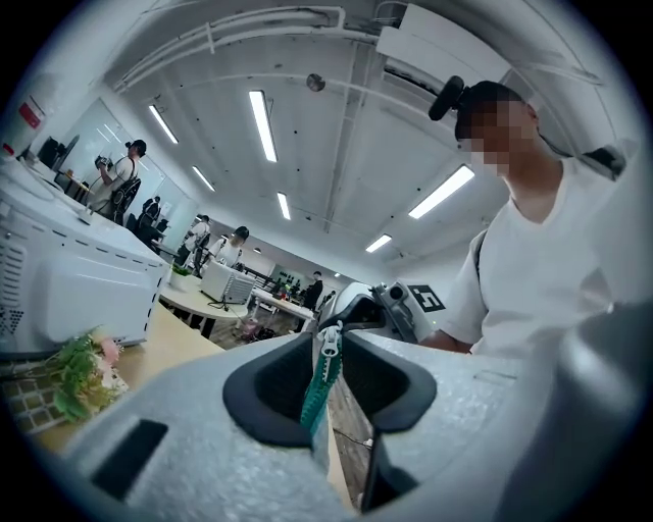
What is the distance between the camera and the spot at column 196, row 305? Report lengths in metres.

0.750

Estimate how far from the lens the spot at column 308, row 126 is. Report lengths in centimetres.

228.3

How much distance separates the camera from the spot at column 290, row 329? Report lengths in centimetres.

374.3

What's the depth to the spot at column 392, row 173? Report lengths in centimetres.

245.7

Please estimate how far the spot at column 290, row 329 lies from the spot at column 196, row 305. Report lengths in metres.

3.413

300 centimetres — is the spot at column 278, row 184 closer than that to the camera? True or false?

False

